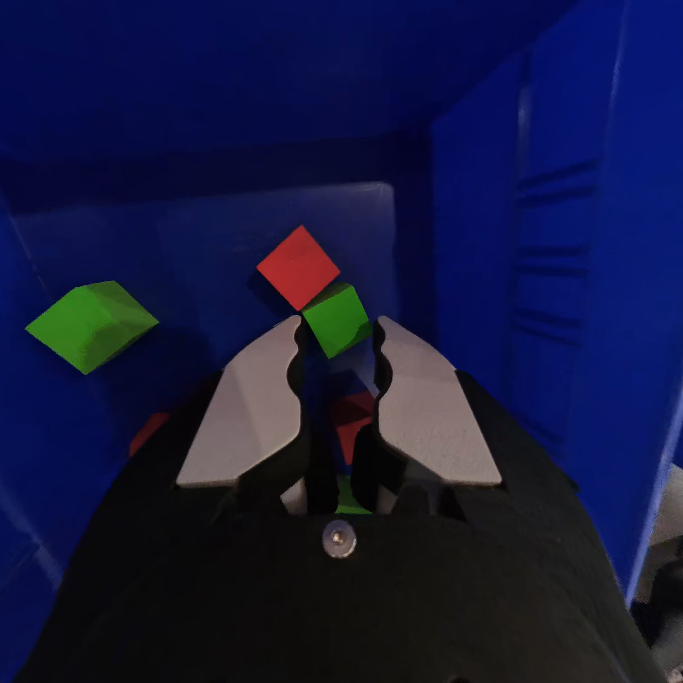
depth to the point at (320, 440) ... 17.2 cm
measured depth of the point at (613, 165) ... 7.6 cm
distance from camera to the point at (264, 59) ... 7.8 cm
